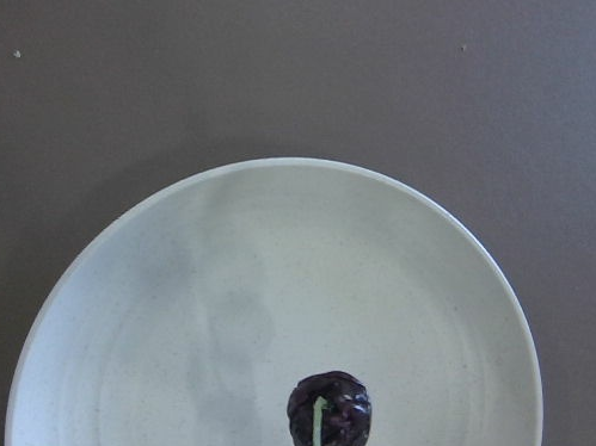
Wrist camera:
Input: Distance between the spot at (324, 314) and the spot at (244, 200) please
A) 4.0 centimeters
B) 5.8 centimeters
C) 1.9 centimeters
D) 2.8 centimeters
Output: B
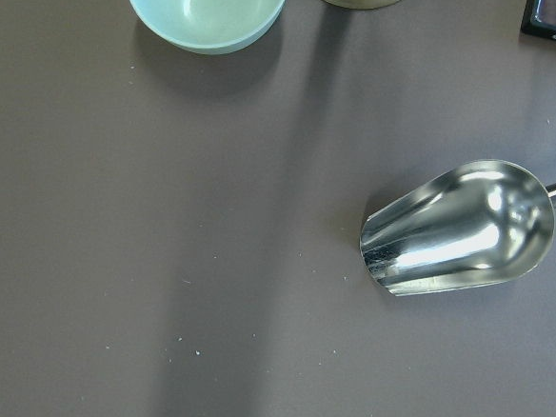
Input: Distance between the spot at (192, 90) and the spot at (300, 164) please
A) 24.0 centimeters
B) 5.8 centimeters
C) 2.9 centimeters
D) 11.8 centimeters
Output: D
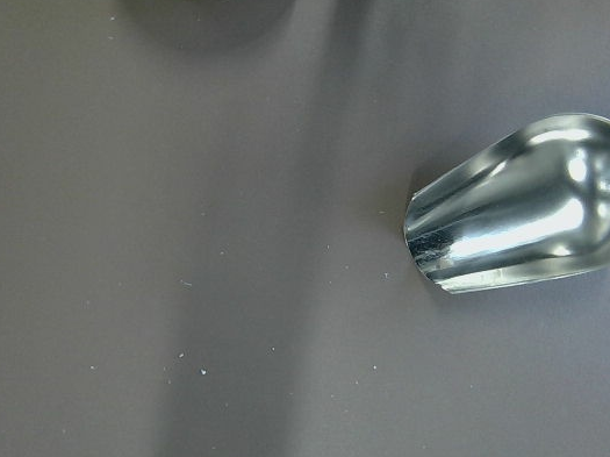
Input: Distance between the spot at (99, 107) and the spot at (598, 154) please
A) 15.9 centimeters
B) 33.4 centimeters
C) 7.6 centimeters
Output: B
